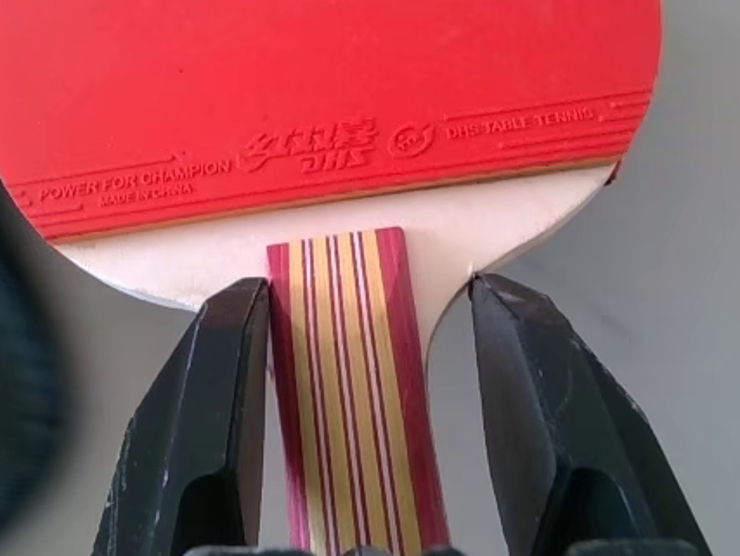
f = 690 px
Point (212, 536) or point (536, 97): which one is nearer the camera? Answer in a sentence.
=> It looks like point (212, 536) is nearer.
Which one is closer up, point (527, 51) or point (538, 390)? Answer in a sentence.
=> I'd say point (538, 390).
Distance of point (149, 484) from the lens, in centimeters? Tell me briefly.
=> Somewhere near 7.9 centimetres.
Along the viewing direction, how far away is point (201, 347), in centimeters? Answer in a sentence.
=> It's about 10.1 centimetres away.
